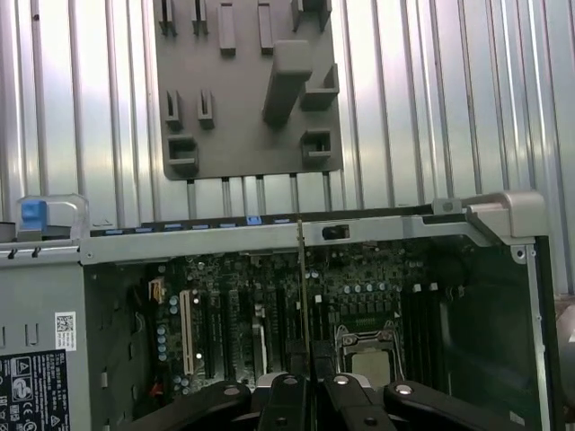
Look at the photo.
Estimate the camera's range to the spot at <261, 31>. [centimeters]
41 centimeters
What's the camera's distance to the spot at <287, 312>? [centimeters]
40 centimeters
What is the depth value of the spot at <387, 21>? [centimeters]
45 centimeters
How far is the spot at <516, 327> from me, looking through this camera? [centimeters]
29 centimeters
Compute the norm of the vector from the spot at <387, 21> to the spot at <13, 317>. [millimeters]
492 millimeters
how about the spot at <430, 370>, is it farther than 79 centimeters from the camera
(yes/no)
no
